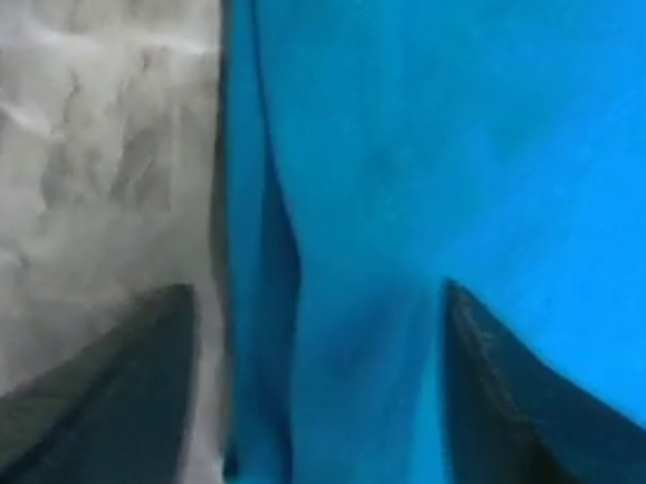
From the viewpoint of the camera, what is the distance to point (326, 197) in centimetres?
14.8

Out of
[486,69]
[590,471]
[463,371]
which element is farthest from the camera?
[486,69]

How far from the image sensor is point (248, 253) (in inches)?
5.91

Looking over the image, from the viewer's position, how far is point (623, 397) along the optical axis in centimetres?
17.7

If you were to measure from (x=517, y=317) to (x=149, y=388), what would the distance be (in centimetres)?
7.7

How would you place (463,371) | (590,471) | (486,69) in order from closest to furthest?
1. (590,471)
2. (463,371)
3. (486,69)

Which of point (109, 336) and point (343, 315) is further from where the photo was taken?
point (343, 315)

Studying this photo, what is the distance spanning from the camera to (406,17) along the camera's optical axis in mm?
140

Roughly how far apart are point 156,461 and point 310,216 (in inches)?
2.06

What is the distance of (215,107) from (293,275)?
30 mm

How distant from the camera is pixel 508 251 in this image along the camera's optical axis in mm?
159

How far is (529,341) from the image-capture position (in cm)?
16.7

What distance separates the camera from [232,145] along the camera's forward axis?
144 mm

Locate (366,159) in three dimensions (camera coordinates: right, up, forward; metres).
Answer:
(0.007, 0.013, 0.148)

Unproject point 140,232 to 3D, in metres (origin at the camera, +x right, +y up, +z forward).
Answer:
(-0.029, 0.002, 0.147)

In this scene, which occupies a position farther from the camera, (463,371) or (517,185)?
(517,185)

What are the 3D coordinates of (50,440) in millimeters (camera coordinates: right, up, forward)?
(-25, -18, 87)

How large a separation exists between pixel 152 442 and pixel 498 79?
7.9cm

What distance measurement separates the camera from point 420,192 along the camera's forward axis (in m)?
0.15

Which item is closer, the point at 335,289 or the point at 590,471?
the point at 590,471

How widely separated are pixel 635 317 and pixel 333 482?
0.06 m

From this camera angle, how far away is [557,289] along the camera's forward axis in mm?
164
